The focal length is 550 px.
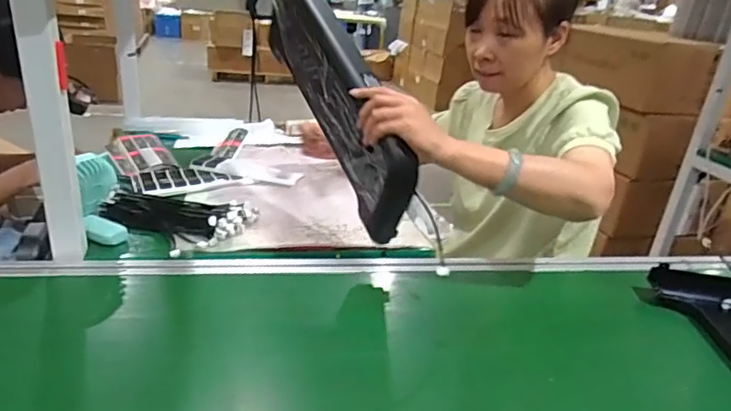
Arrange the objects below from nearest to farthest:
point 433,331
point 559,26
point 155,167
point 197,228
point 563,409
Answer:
point 563,409, point 433,331, point 197,228, point 559,26, point 155,167

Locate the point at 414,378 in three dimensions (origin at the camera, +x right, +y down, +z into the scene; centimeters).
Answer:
(5.7, 20.2, 63.2)

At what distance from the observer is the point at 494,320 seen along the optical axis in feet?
2.43

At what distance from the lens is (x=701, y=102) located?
6.301 feet

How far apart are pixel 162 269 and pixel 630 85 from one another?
1.92 meters

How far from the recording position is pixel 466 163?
2.410 ft

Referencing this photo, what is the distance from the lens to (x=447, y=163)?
0.73m

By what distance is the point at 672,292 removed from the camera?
85.3 centimetres

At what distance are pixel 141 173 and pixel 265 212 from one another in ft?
1.02

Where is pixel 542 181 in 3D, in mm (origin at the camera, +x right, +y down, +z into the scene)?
(239, -32, 758)

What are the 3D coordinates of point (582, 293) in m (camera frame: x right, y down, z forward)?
(0.332, 0.136, 0.848)

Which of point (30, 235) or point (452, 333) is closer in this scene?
point (452, 333)

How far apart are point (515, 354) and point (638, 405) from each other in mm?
141

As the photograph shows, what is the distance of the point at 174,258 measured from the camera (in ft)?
2.67

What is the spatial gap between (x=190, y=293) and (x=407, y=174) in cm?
34.2

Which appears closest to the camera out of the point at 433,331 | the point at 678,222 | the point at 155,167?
the point at 433,331

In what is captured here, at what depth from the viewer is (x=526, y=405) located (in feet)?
1.95

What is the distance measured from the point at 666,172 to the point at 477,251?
1.28 metres

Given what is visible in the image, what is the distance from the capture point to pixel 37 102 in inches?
27.12

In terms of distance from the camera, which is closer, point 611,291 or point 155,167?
point 611,291

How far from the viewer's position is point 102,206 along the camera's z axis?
2.984 ft

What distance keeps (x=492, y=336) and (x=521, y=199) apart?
19.3 centimetres

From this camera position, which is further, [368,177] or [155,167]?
[155,167]
